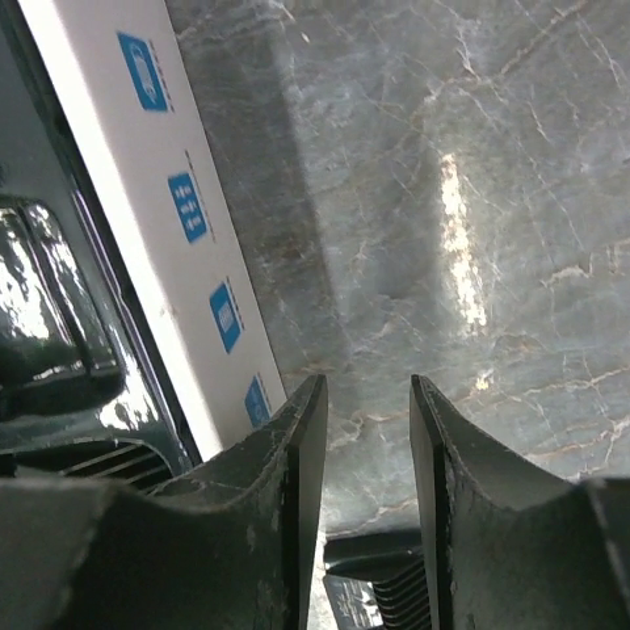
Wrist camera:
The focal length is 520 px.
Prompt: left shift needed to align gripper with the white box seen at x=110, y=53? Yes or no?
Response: yes

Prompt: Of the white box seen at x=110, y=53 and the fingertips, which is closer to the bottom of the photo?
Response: The fingertips are closer to the bottom edge than the white box seen at x=110, y=53.

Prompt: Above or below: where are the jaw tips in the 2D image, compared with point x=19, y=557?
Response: In the 2D image, the jaw tips are above point x=19, y=557.

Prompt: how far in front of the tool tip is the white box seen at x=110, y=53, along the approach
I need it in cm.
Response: The white box seen at x=110, y=53 is 2.3 centimeters ahead.

